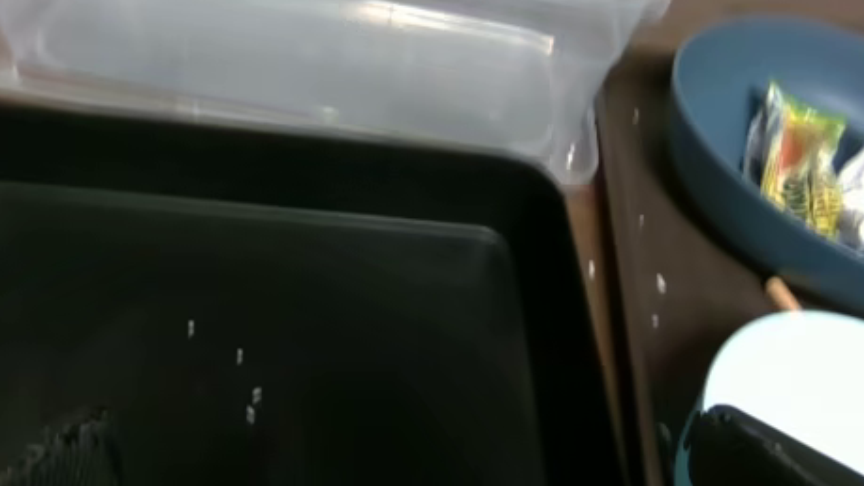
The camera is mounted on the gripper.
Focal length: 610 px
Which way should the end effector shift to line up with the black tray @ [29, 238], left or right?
left
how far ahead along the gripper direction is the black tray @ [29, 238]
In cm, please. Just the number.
14.7
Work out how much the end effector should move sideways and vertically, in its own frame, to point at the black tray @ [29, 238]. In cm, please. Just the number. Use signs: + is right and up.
[-15.1, -4.2]
